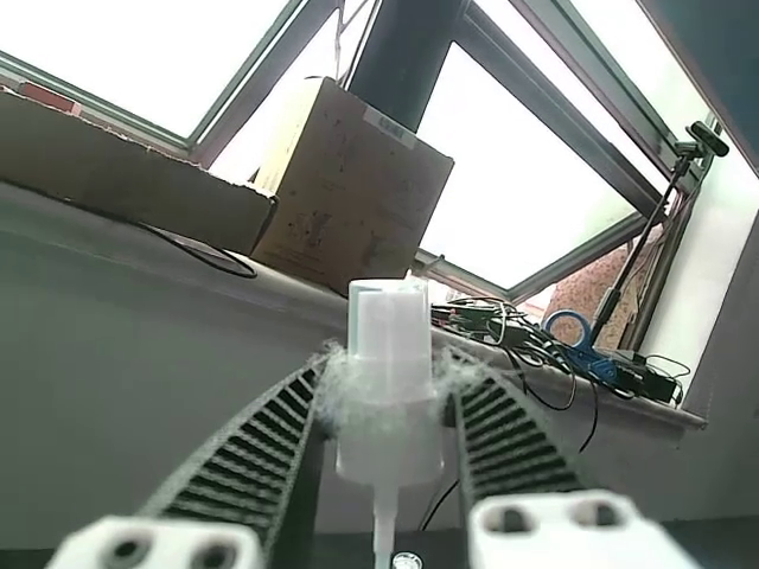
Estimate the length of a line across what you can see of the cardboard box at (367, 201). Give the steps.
True size ≈ 19.4 cm
Opposite edges: (266, 158), (426, 227)
Size in the image = √((426 - 266)² + (227 - 158)²) = 174 px
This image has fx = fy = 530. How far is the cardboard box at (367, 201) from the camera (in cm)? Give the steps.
Depth = focal length · true size / size in the image = 530 · 19.4 / 174 = 59.1 cm
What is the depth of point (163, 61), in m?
0.825
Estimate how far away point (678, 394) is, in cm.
123.1
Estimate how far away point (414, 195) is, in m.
0.601
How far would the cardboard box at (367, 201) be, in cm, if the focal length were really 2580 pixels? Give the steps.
Depth = focal length · true size / size in the image = 2580 · 19.4 / 174 = 287.7 cm
